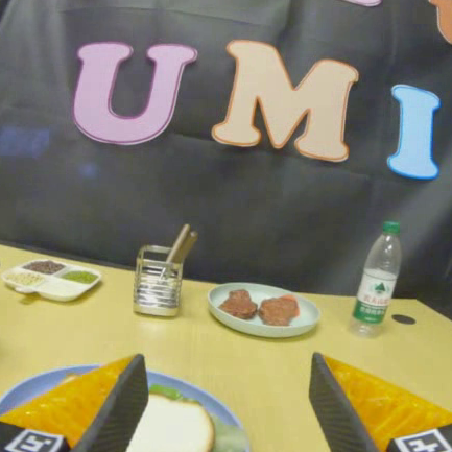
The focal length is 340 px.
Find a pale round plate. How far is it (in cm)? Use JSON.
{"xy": [295, 332], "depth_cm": 52.0}
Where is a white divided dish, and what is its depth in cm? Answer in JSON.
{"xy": [30, 282], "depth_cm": 50.4}
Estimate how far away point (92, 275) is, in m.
0.61
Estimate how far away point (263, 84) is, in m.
0.82
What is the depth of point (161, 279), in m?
0.54
